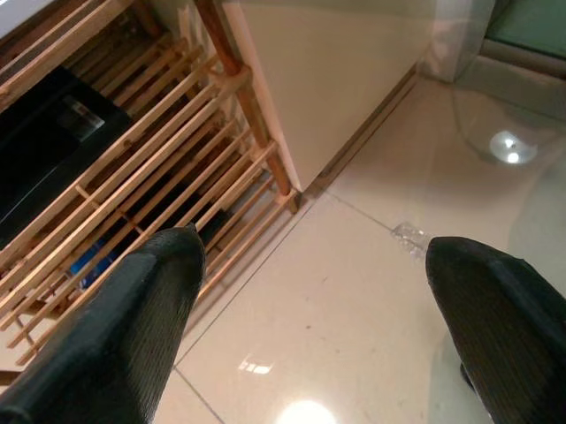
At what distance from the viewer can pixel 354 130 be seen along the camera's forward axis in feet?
2.89

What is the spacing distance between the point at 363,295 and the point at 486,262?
0.74 metres

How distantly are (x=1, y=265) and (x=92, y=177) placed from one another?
0.16m

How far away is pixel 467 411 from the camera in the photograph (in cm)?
66.1

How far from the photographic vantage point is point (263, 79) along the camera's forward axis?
1.813ft

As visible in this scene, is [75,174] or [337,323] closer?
[75,174]

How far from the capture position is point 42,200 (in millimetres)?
478

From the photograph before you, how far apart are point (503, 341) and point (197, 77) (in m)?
0.56

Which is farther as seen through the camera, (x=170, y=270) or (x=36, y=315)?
(x=36, y=315)

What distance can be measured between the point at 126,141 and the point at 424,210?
648 mm

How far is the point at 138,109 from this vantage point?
22.13 inches

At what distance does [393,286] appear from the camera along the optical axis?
783 millimetres

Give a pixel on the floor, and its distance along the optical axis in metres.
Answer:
[355, 291], 0.793 metres

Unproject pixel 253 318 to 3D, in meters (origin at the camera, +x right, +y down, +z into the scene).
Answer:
(-0.073, 0.240, 0.815)

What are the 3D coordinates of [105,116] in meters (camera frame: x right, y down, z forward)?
(-0.250, -0.134, 0.497)

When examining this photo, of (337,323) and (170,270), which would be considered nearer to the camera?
(170,270)

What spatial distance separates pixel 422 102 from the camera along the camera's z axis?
95.4 cm

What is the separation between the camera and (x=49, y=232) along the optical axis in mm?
508
